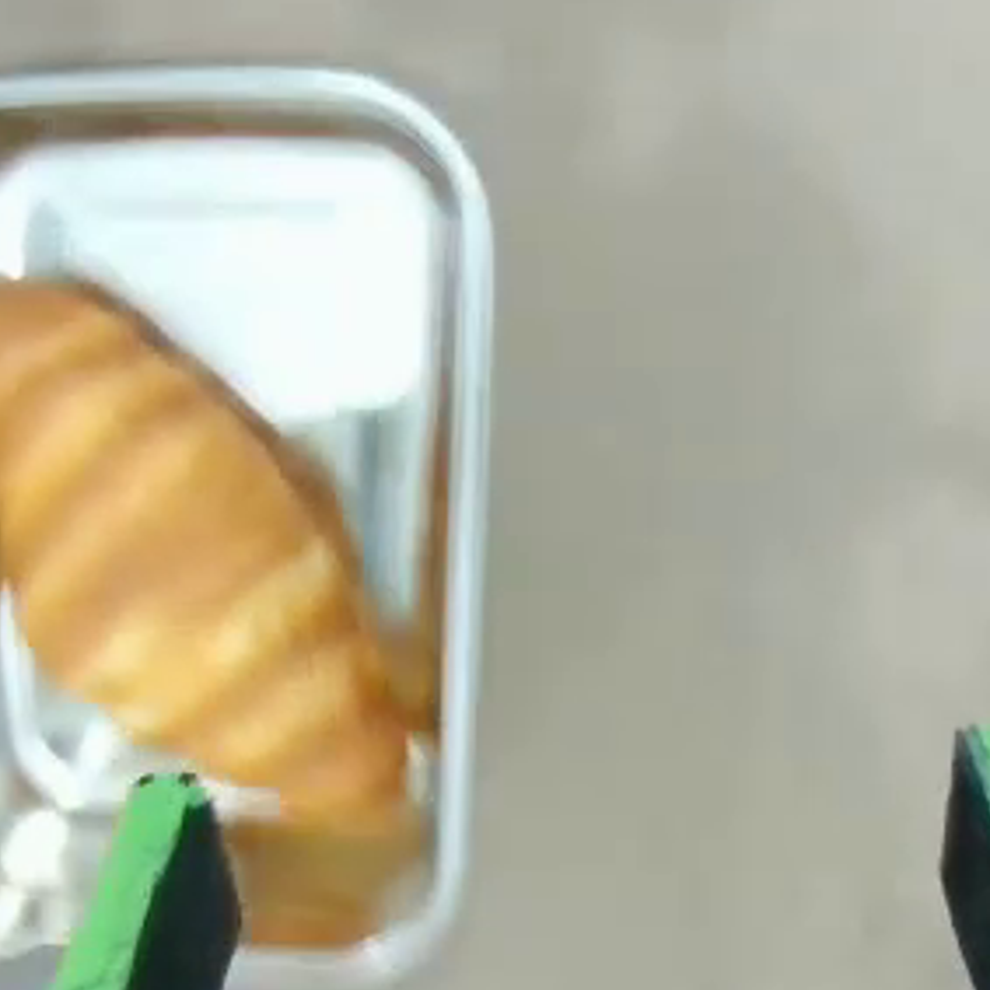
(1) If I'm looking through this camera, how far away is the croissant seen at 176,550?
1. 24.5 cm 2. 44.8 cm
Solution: 1
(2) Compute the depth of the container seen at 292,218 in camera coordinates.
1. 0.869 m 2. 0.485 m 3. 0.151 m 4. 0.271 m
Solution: 4
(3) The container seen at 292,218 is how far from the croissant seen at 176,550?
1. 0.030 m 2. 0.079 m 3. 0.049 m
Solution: 2
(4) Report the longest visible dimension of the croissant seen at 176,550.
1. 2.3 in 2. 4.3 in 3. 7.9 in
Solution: 2
